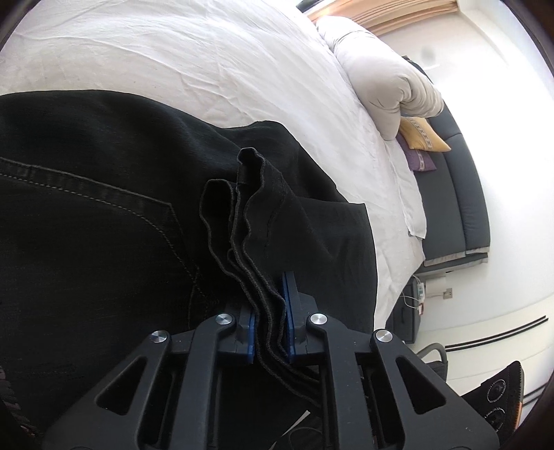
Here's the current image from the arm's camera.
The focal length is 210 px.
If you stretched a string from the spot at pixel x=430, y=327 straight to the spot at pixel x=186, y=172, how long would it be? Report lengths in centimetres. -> Around 238.5 cm, point to point.
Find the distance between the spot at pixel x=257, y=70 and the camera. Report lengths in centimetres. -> Looks like 25.6 cm.
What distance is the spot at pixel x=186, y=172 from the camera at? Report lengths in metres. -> Somewhere near 0.132 m.
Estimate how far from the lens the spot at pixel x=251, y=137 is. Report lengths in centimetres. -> About 18.2 cm.
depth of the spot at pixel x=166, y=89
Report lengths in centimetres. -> The spot at pixel x=166, y=89 sits about 14.0 cm away.
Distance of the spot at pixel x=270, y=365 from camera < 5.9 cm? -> no
